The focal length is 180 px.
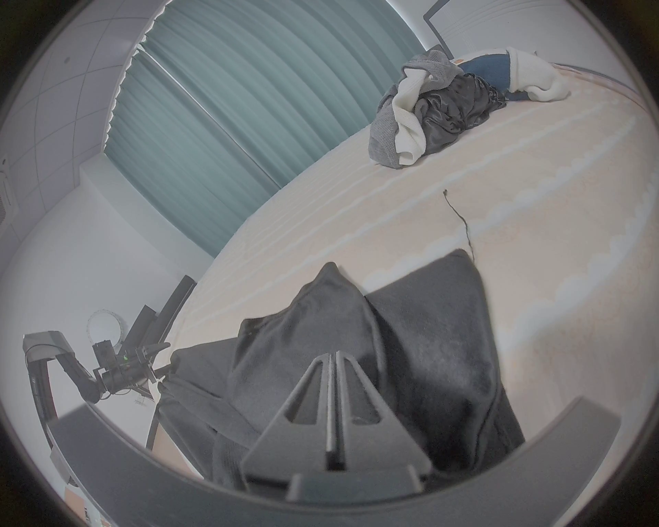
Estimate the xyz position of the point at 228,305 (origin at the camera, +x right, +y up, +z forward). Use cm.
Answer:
(-20.8, -8.6, 33.3)

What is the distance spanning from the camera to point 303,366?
0.375 ft

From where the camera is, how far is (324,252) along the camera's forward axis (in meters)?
0.221

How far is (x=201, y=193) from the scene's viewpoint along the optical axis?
1655 mm

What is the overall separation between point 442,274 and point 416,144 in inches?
8.47

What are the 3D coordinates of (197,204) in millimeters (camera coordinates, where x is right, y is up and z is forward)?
(-1568, 702, 1753)

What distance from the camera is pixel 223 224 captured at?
195.9 centimetres

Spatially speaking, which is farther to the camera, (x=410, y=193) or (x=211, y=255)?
(x=211, y=255)

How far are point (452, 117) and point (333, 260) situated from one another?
26.9 cm

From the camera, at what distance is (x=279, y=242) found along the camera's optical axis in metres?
0.367

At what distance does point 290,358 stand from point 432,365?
0.098m

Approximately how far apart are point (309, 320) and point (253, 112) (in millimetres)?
1746

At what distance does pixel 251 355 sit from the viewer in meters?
0.142

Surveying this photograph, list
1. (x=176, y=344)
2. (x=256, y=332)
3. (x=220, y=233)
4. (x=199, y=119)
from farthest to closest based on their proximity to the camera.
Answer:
(x=220, y=233), (x=199, y=119), (x=176, y=344), (x=256, y=332)

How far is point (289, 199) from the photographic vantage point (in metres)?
0.669

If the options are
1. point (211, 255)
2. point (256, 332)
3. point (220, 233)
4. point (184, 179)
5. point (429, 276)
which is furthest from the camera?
point (211, 255)

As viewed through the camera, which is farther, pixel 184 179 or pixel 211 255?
pixel 211 255

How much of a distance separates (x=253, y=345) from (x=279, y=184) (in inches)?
67.50

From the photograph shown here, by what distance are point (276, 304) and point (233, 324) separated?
4.43 inches

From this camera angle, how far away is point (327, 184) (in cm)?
44.1

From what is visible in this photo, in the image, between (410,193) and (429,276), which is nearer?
(429,276)

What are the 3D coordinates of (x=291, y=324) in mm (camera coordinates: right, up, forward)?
(-33, -52, 148)

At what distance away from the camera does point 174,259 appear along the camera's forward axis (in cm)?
188.6
